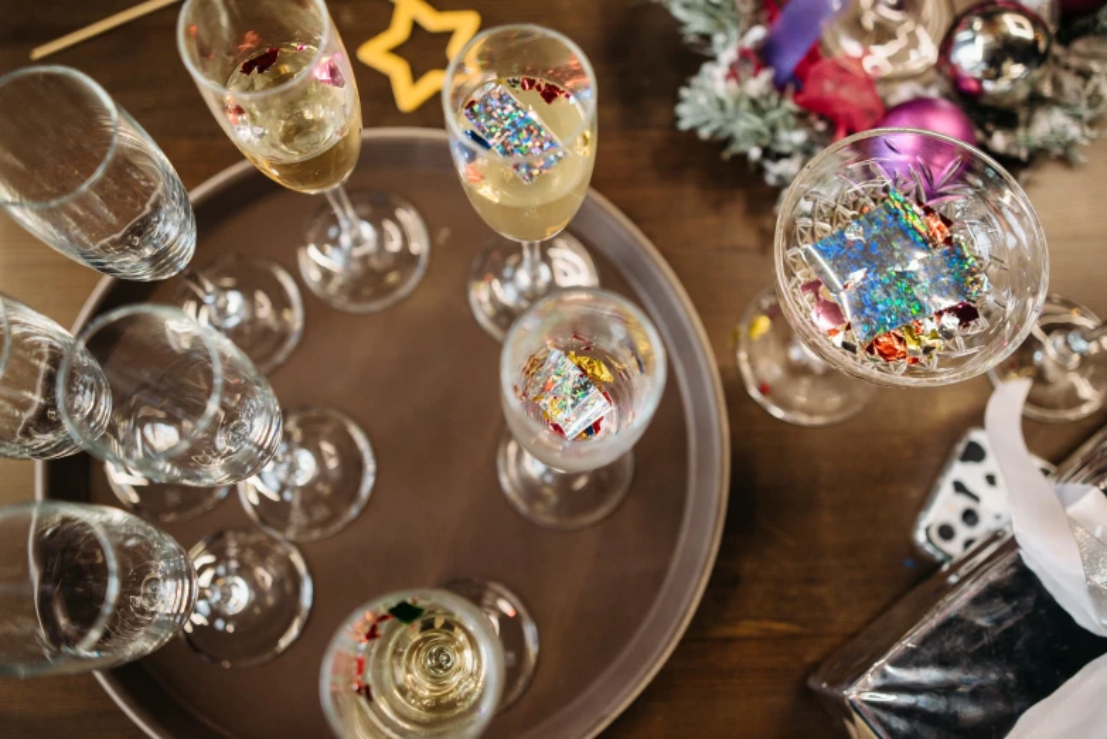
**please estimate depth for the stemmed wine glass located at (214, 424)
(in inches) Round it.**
Roughly 18 inches.

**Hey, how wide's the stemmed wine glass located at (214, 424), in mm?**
Something like 74 millimetres.

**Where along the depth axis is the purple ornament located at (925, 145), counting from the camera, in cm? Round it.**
Around 52 centimetres.

